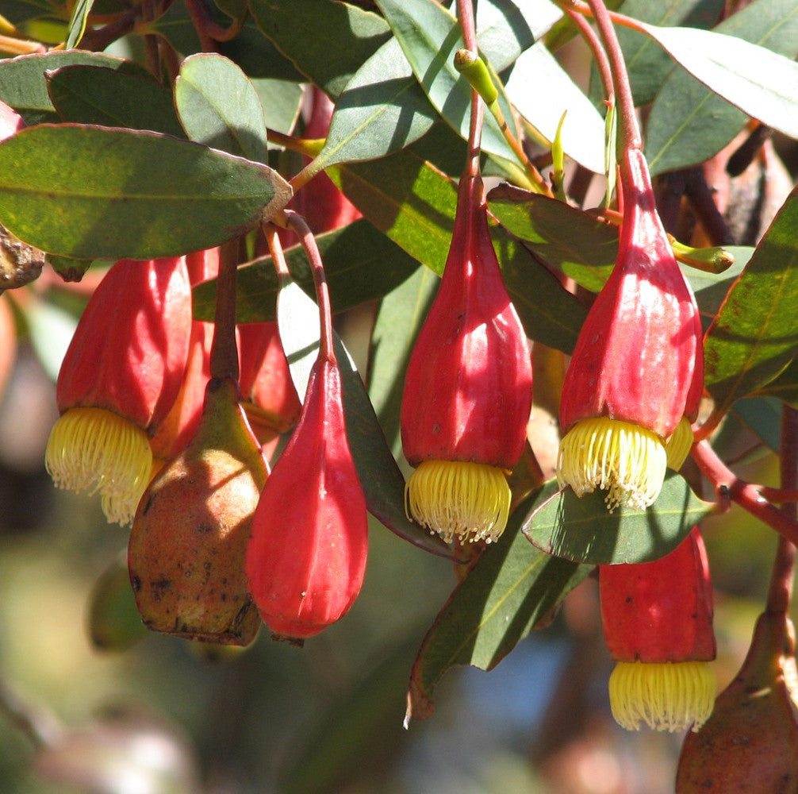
(1) I'm curious how wide the red stem seen at (316,283) is. Answer in inches.
Solution: 0.1
(2) I'm curious how wide the red pendulous bud seen at (466,390) is. Answer in inches.
Solution: 0.8
(3) I'm curious how wide the red gum nut seen at (637,327) is. Answer in inches.
Solution: 0.7
(4) Along its longest axis, how long is the red pendulous bud seen at (466,390)? Answer in inches.
Solution: 2.3
